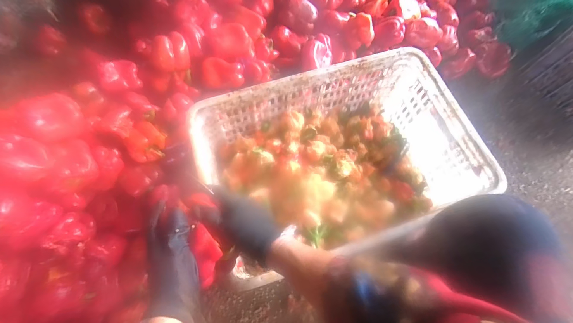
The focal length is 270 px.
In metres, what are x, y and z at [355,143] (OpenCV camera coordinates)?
(0.173, -0.045, 0.682)

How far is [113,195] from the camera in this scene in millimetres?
616

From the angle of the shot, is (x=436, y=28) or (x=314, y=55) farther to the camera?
(x=436, y=28)

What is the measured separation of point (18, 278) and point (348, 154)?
2.393ft

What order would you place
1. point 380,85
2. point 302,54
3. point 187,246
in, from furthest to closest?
point 302,54 → point 380,85 → point 187,246

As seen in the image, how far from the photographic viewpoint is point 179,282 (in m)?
0.319

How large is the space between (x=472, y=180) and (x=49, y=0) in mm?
1264

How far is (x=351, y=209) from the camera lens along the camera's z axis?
1.974 ft

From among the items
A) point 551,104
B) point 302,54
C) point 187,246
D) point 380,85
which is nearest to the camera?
point 187,246

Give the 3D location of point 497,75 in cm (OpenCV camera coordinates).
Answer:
(69.5, -28.2, 89.4)

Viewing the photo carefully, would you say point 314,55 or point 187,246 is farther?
point 314,55

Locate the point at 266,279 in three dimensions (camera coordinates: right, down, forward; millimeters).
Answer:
(-31, 182, 419)

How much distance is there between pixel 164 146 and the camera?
2.094ft

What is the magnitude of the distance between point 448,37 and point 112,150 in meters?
1.031

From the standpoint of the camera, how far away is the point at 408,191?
0.648 meters

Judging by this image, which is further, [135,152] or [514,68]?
[514,68]

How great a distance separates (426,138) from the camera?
2.105 feet

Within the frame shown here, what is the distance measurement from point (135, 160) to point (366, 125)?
0.553 m

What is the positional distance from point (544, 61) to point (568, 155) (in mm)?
332

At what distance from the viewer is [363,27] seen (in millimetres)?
815

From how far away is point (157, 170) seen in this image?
0.644 metres

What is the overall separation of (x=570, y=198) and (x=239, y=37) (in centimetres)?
104.7

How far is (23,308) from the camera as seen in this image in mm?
540
